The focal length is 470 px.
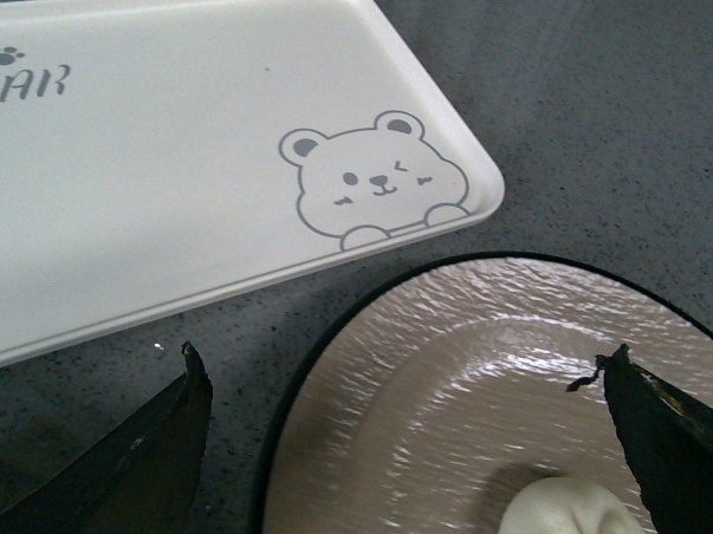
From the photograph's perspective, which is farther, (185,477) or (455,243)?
(455,243)

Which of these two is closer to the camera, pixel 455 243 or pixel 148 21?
pixel 455 243

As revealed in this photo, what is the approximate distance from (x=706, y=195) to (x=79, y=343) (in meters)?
0.395

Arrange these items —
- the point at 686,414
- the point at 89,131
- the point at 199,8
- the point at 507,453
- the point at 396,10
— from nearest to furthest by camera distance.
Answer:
1. the point at 686,414
2. the point at 507,453
3. the point at 89,131
4. the point at 199,8
5. the point at 396,10

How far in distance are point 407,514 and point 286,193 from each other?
186 mm

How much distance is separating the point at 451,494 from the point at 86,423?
0.489 feet

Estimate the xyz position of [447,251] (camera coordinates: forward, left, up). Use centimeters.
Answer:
(26.8, -5.2, 0.9)

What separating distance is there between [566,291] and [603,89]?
25.8cm

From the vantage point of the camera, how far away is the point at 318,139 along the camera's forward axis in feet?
1.034

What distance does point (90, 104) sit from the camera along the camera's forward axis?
309 millimetres

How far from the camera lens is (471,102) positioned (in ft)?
1.160

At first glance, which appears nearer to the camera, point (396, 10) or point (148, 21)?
point (148, 21)

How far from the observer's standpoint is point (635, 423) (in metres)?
0.088

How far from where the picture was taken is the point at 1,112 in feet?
0.961

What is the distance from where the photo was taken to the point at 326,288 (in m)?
0.245

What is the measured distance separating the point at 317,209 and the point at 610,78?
0.293 m

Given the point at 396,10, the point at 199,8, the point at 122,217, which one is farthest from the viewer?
the point at 396,10

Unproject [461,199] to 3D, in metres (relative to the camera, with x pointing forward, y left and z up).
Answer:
(0.294, -0.065, 0.042)

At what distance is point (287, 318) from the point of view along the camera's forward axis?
0.762 feet

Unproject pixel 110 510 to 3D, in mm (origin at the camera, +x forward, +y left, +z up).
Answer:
(66, 35, -35)

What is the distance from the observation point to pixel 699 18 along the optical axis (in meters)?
0.488

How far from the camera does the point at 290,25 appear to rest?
0.392m

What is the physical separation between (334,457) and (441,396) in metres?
0.055
